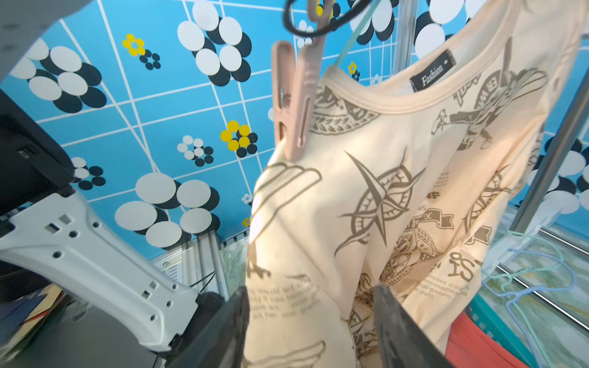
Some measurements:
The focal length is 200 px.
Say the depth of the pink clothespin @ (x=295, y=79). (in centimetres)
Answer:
Its depth is about 11.6 cm.
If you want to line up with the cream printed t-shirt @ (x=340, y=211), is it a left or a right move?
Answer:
It's right for the cream printed t-shirt @ (x=340, y=211).
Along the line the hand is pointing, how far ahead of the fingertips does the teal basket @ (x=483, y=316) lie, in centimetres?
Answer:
About 11.5 cm, forward only.
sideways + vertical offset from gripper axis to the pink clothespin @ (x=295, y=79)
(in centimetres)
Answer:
Aligning the claw with the pink clothespin @ (x=295, y=79) in the gripper frame takes 0.7 cm to the left and 8.3 cm up.
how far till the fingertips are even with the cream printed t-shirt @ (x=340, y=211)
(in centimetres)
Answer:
6.9 cm more.
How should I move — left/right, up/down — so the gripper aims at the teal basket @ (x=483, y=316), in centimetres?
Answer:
Shift 24.4 cm to the right and 19.8 cm down.
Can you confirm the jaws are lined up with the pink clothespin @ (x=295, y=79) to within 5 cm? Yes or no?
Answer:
No.
